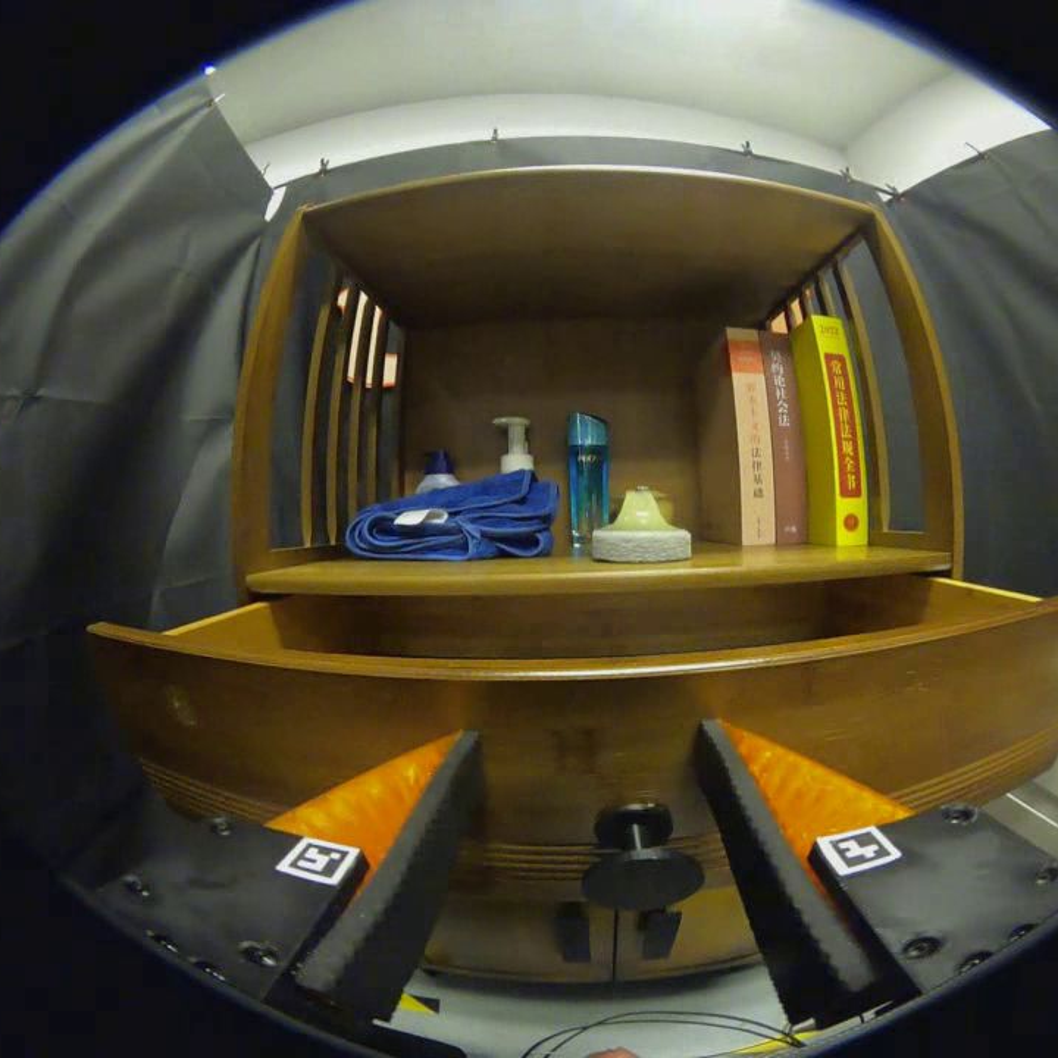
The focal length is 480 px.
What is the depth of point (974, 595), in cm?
26.2
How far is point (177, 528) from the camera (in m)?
0.766
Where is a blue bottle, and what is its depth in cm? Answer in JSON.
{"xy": [588, 457], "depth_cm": 64.5}
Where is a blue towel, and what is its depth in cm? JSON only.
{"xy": [503, 509], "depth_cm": 45.5}
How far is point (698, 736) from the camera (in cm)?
15.0
